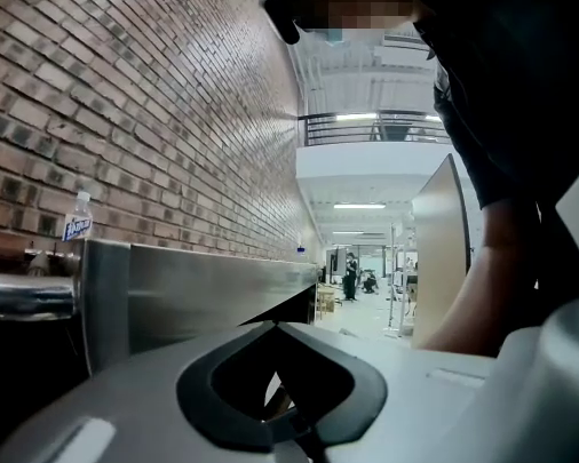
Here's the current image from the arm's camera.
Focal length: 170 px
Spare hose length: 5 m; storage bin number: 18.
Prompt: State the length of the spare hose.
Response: 5 m

Prompt: Is the surface at (354, 269) out past 12 metres from the camera?
Response: no

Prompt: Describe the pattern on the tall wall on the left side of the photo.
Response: It has rows of rectangular bricks in mixed reddish-brown and darker tones with pale mortar lines.

Prompt: how much further is the surface at (417, 182) than the brick wall at (137, 120) from the cam
Response: by 2.22 metres

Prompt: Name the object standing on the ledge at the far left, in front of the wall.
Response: A clear plastic bottle

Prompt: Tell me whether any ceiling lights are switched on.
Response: Yes, they are lit.

